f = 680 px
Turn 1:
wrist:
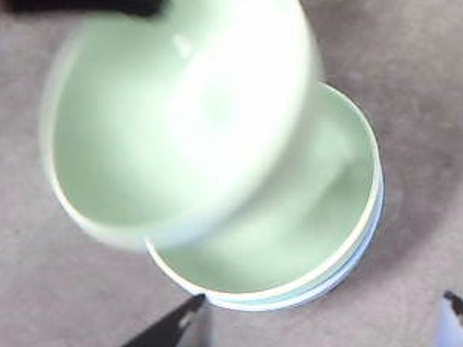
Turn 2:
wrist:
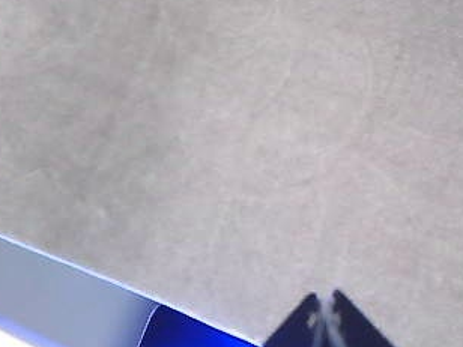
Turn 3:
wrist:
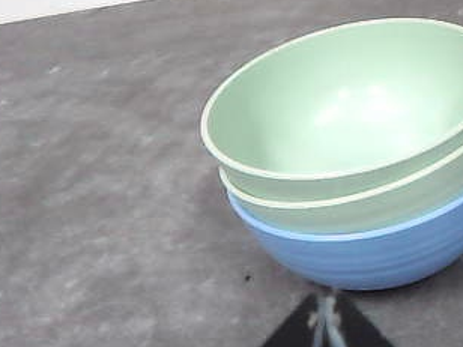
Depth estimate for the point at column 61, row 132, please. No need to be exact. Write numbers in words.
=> fifty-nine centimetres
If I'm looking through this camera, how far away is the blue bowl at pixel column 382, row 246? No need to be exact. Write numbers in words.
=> twenty-six centimetres
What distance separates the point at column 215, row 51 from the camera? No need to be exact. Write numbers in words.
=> sixty-four centimetres
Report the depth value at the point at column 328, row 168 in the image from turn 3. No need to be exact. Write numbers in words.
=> thirty-six centimetres
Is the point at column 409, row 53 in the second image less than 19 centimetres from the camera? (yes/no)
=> no
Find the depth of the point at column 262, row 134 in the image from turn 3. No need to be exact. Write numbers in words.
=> thirty-four centimetres
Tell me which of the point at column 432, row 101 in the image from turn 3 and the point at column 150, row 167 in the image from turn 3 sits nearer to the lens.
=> the point at column 432, row 101 in the image from turn 3
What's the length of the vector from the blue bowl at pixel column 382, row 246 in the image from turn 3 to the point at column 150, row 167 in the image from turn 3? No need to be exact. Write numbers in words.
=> twenty-five centimetres
